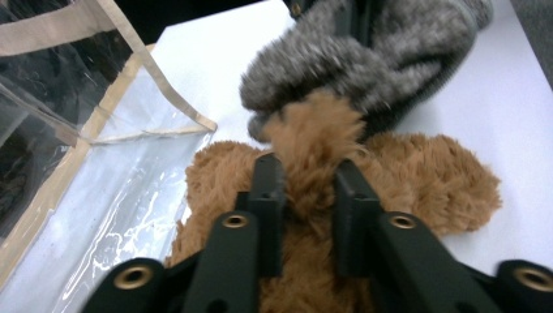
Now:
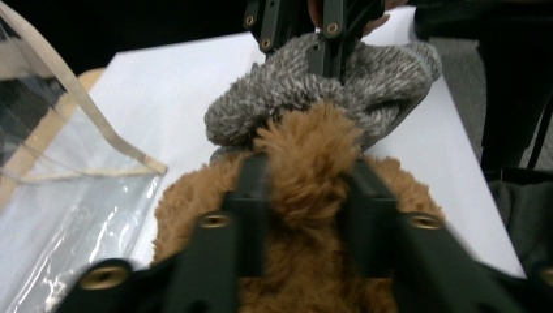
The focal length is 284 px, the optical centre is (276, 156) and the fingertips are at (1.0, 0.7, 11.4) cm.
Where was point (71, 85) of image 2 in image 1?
[135, 45]
